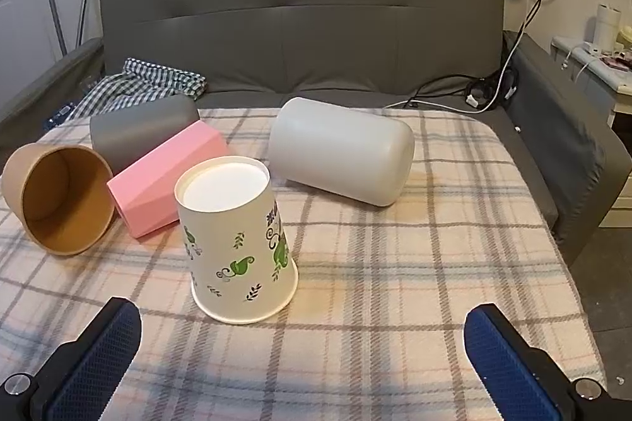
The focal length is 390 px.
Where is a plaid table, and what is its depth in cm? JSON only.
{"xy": [367, 374], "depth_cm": 19.5}
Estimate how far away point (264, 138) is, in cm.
40.9
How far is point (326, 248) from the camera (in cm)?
27.5
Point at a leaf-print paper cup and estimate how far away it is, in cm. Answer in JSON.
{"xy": [238, 238], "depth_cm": 19.6}
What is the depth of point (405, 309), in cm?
22.8
